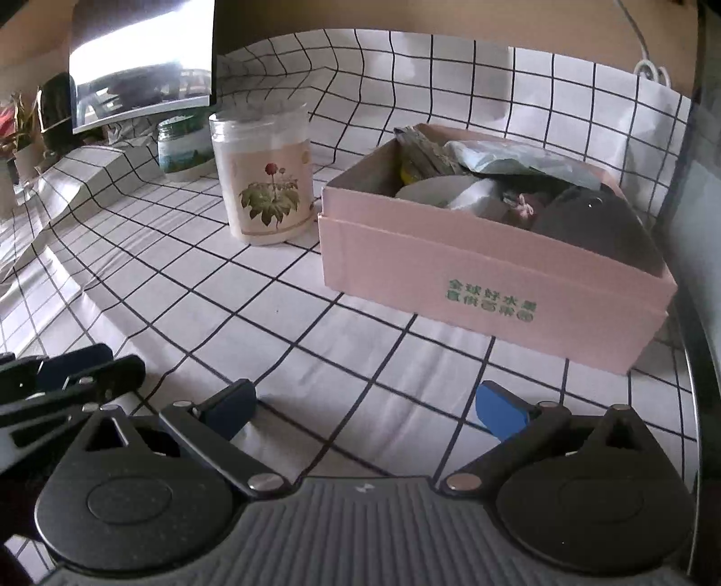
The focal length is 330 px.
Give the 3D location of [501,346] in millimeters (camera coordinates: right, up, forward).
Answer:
(76, -24, 176)

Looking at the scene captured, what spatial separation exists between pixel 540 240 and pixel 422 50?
28.5 centimetres

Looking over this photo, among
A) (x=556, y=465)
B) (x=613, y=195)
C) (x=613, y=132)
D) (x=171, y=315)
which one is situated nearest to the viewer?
(x=556, y=465)

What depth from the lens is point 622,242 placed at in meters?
0.129

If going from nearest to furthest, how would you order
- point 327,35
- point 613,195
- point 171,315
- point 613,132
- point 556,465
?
point 556,465, point 613,195, point 171,315, point 613,132, point 327,35

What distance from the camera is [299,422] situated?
0.144 metres

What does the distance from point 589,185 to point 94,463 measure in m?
0.249

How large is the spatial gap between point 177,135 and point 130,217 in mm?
116

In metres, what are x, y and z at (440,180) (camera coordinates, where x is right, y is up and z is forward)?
(0.053, 0.085, 0.216)

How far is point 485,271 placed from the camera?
6.12 inches

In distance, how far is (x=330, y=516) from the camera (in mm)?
48

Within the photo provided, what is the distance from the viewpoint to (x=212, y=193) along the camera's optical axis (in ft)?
1.096

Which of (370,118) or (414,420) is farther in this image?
(370,118)

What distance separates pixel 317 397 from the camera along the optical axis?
154mm

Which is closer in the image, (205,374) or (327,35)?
(205,374)

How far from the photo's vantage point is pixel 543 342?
167mm

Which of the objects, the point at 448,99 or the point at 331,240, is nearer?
the point at 331,240

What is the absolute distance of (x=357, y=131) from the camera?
37.0 cm

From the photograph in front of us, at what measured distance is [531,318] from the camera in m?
0.160

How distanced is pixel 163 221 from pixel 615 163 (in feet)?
1.519

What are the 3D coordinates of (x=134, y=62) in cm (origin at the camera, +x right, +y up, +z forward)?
(-40.9, 43.2, 37.5)

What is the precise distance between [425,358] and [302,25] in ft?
1.596

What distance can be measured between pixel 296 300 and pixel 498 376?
0.125 meters
